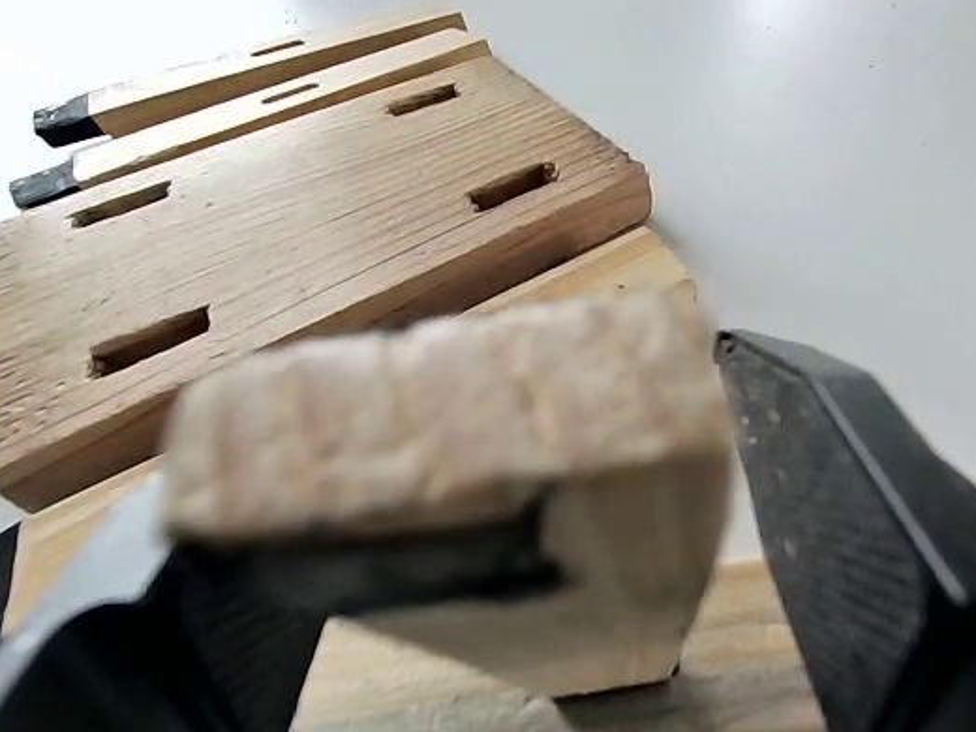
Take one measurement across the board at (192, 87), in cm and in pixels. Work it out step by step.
Real size ~ 22.5 cm
Edge pixels: (38, 134), (453, 9)
Size in pixels = sqrt((453 - 38)**2 + (134 - 9)**2) = 433 px
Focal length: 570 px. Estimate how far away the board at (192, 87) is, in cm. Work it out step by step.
Distance from the camera = focal length * real size / size in pixels = 570 * 22.5 / 433 = 29.6 cm
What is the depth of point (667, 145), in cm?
27.3
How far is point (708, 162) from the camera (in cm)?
26.2
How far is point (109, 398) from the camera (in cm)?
16.3
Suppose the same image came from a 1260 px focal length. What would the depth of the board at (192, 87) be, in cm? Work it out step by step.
Distance from the camera = focal length * real size / size in pixels = 1260 * 22.5 / 433 = 65.5 cm
